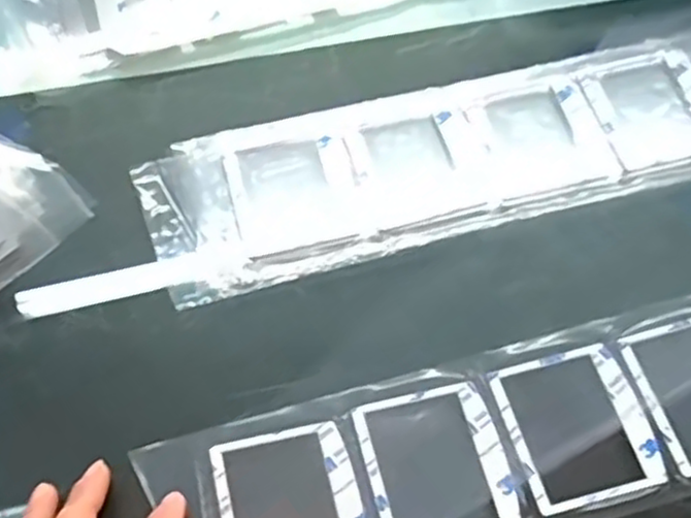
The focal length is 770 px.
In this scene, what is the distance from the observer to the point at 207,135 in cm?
41.6

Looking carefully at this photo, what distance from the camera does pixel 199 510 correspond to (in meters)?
0.33

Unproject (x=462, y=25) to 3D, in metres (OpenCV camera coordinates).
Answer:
(0.066, -0.134, 0.458)

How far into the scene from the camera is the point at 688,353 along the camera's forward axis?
37.3 cm

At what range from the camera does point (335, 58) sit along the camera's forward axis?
445 millimetres

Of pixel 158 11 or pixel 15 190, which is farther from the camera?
pixel 158 11

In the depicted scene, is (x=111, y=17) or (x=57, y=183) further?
(x=111, y=17)

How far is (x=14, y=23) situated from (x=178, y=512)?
11.88 inches

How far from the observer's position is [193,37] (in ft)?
1.49

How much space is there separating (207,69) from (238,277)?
13.8cm

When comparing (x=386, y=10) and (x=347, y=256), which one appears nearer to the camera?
(x=347, y=256)

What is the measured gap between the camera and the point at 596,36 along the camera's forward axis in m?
0.46

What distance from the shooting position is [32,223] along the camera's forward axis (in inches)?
14.88

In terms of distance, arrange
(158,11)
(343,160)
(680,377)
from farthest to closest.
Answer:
(158,11)
(343,160)
(680,377)

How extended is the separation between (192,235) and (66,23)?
6.33 inches

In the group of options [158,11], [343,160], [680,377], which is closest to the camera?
[680,377]

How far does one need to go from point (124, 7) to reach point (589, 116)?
0.27 meters

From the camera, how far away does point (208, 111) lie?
1.398ft

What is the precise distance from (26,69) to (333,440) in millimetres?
273

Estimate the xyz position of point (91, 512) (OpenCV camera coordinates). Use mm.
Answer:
(-106, 106, 308)

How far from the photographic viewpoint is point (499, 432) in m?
0.35

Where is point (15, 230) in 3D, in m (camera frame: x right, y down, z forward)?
(-0.167, -0.015, 0.374)

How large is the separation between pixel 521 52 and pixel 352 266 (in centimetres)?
17.3
